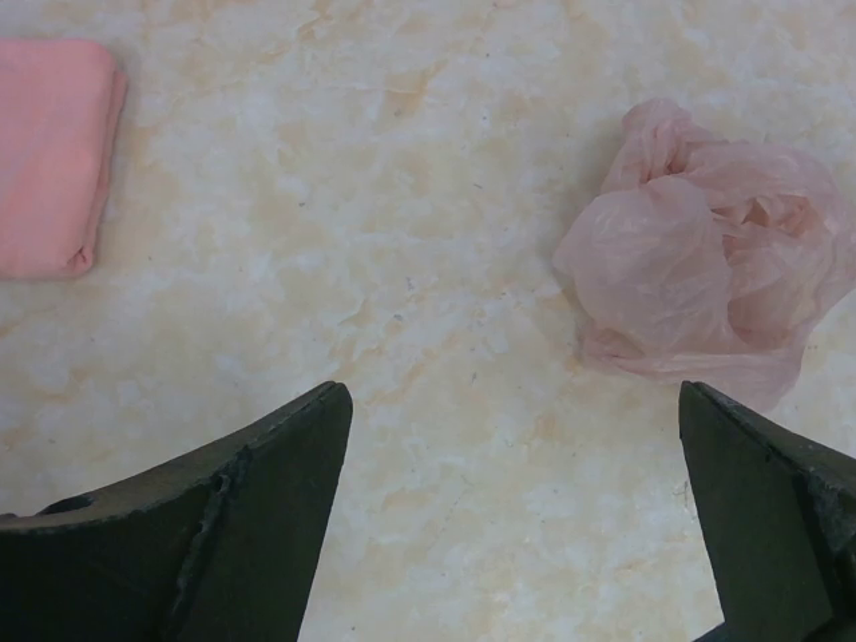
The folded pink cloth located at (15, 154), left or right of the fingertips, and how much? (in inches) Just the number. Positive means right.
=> -12.8
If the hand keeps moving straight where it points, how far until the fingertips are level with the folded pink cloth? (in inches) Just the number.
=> 9.5
